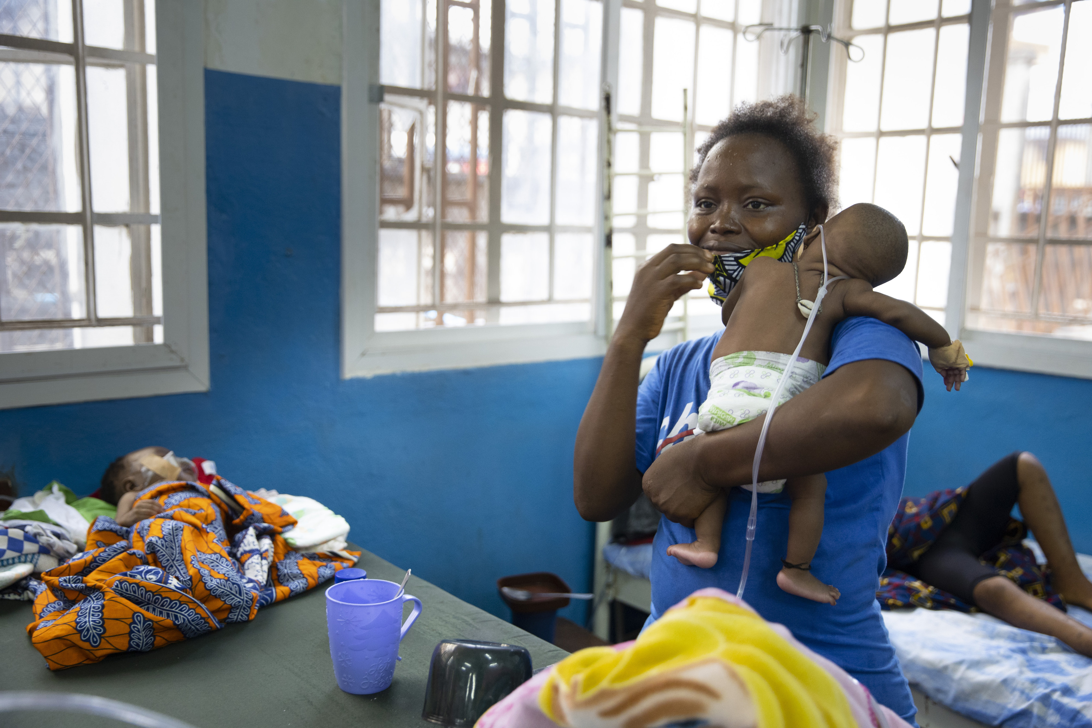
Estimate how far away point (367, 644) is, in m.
1.176
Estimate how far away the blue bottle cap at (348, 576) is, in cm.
148.1
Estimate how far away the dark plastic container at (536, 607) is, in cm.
274.8
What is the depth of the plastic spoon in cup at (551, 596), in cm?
272.1
